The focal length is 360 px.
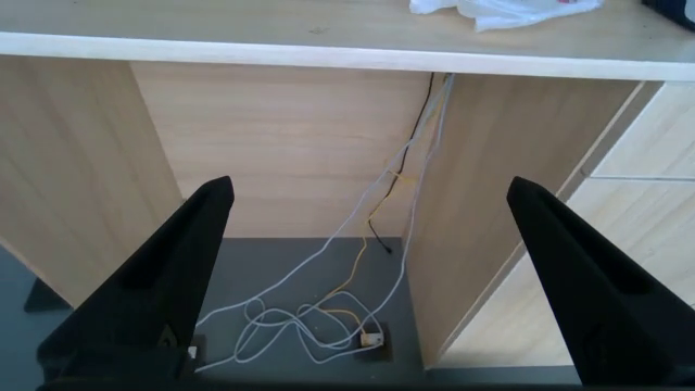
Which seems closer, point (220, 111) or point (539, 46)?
point (539, 46)

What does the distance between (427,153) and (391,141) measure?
112mm

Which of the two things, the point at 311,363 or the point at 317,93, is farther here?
the point at 311,363

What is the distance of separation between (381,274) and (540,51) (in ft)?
3.192

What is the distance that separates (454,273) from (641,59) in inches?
23.12

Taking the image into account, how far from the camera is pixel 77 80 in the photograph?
0.651 meters

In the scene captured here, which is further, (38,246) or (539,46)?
(38,246)

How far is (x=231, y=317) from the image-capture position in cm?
112.5

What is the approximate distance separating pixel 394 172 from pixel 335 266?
1.301 feet

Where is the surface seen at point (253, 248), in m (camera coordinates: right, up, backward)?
(-0.330, -0.158, -1.266)

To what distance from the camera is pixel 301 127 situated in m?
0.964

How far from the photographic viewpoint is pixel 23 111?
541 millimetres

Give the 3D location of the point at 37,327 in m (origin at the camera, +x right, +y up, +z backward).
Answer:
(-0.878, -0.350, -1.010)

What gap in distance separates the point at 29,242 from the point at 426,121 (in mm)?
862

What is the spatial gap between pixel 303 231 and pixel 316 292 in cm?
23.2

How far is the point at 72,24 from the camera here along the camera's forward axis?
314 mm

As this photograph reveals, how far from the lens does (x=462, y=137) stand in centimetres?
80.3

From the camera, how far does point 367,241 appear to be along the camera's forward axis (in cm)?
130.6

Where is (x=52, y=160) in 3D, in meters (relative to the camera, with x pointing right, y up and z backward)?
(-0.500, 0.075, -0.602)

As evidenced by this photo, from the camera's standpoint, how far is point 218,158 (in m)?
1.030

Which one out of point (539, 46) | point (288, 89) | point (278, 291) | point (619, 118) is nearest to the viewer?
point (539, 46)

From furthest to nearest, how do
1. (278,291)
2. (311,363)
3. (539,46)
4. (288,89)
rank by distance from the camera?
1. (278,291)
2. (311,363)
3. (288,89)
4. (539,46)

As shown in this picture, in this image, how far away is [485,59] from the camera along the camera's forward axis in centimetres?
34.1
